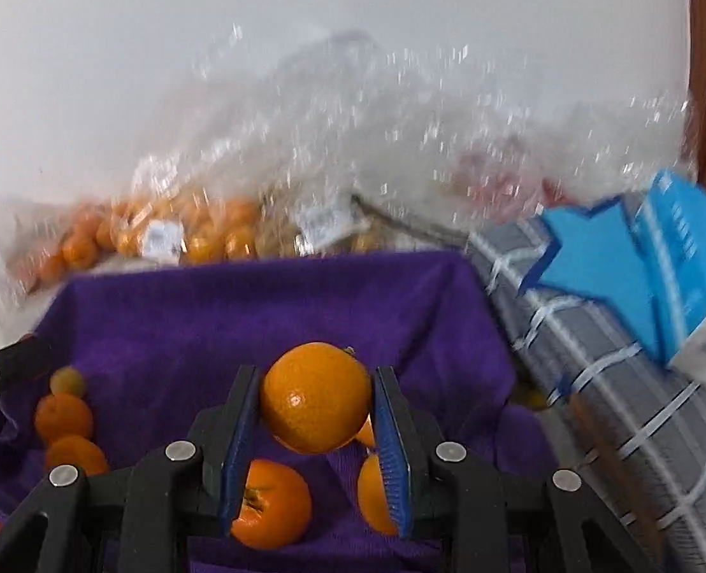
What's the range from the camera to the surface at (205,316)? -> 27.5cm
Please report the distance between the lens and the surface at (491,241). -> 23.5cm
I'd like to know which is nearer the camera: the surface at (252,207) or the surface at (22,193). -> The surface at (252,207)
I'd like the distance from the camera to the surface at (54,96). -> 32.7cm
